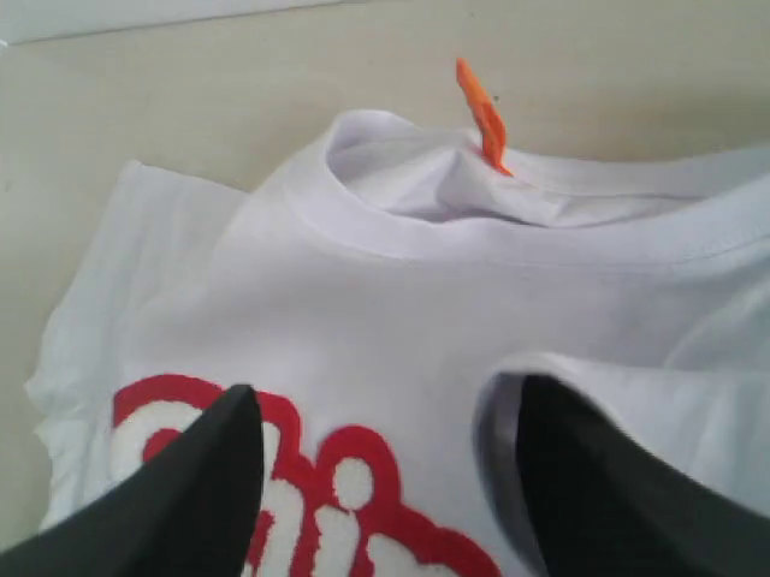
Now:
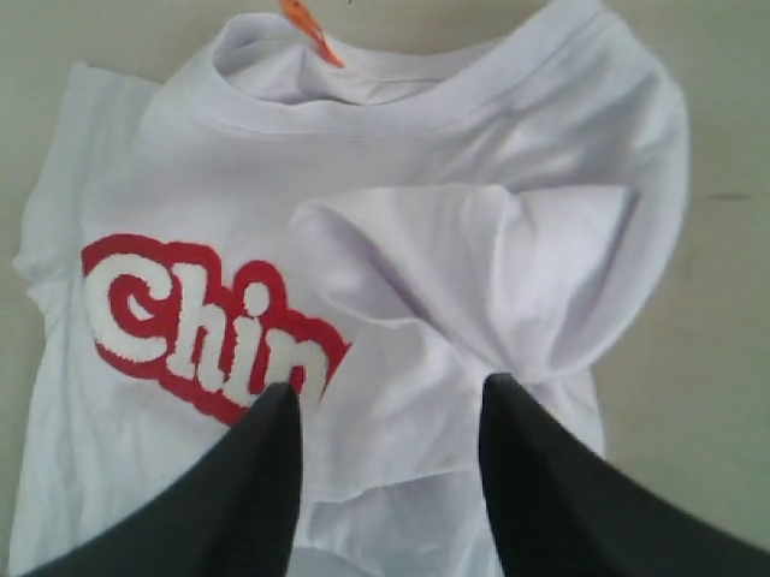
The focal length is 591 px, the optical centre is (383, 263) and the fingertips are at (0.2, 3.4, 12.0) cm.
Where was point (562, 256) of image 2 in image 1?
out of view
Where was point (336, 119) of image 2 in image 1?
[503, 244]
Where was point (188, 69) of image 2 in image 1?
[288, 171]
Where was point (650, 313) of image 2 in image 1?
out of view
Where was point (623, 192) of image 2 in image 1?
out of view
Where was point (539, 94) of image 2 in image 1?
out of view
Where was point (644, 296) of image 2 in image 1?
out of view
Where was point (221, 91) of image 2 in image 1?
[339, 201]
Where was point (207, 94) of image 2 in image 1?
[318, 203]
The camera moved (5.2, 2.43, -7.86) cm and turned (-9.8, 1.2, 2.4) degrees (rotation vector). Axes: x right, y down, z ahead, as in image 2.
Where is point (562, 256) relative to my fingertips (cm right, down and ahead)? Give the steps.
In image 1: out of view, so can't triangulate
Estimated depth ≈ 17.6 cm
Right of the camera = (x − centre x) × depth / focal length = (562 − 383) × 17.6 / 591 = 5.3 cm
Down from the camera = (y − centre y) × depth / focal length = (256 − 263) × 17.6 / 591 = -0.2 cm
From the fingertips = (right, down, depth) − fingertips = (5.3, -0.2, 17.6) − (0.2, 3.4, 12.0) = (5.1, -3.6, 5.6) cm
Between the fingers? no
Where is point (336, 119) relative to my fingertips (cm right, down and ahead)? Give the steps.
In image 1: (503, 244)
Lens distortion: small
With the camera's turn undone = (503, 244) rotated by (9.8, -1.2, -2.4) degrees = (489, 137)
Parallax in x = 489 − 336 = 153 px
Pixels from centre = 489 − 383 = 106 px
Depth = (focal length × move right − pixels from centre × move ahead) / parallax = (591 × 5.2 − 106 × (-7.86)) / 153 = (3073.2 − (-833.16)) / 153 = 3906.36 / 153 = 25.5 cm
Right of the camera = (x − centre x) × depth / focal length = (336 − 383) × 25.5 / 591 = -2.0 cm
Down from the camera = (y − centre y) × depth / focal length = (119 − 263) × 25.5 / 591 = -6.2 cm
From the fingertips = (right, down, depth) − fingertips = (-2.0, -6.2, 25.5) − (0.2, 3.4, 12.0) = (-2.2, -9.6, 13.5) cm
Between the fingers? no
